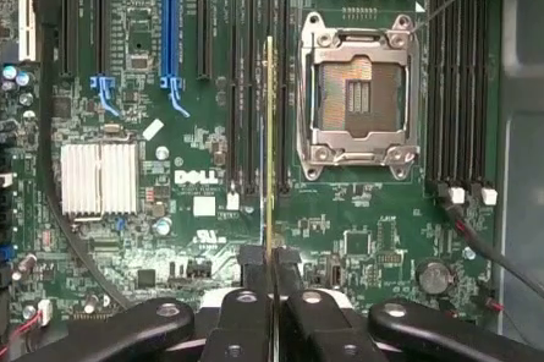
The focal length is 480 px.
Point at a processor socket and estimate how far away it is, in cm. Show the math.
Pixel: (357, 89)
Edges: (358, 28), (358, 164)
Size in pixels = 164 − 28 = 136 px
True size ≈ 8.4 cm
Depth = focal length × true size / size in pixels = 480 × 8.4 / 136 = 29.6 cm
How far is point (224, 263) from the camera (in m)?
0.301
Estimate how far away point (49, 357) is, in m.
0.083
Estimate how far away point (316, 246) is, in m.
0.304
